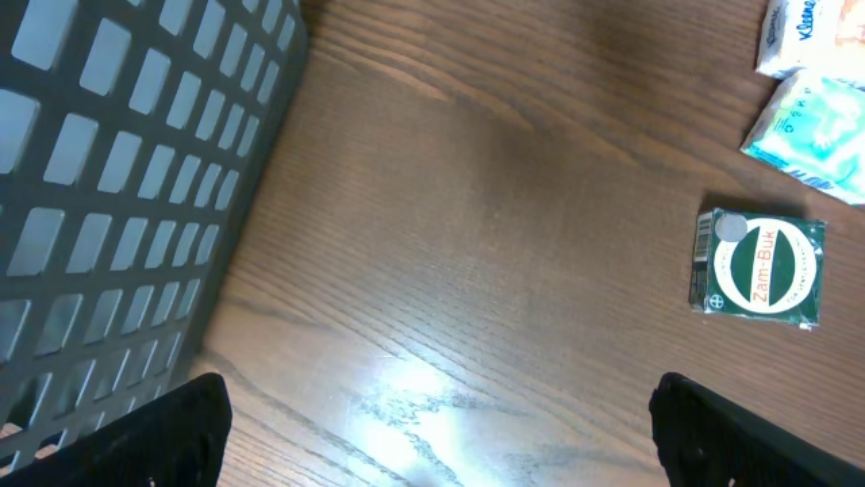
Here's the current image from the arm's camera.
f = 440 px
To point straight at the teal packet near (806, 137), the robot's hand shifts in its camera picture up.
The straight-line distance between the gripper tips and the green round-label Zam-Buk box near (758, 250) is 25.3 cm.
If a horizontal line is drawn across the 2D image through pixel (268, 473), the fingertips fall above it.
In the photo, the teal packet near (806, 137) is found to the right of the gripper.
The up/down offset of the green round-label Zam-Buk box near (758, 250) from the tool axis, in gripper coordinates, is 4.4 cm down.
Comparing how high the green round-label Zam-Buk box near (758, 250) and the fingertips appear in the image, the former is higher.
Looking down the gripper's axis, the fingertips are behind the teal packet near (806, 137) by 18.5 cm.
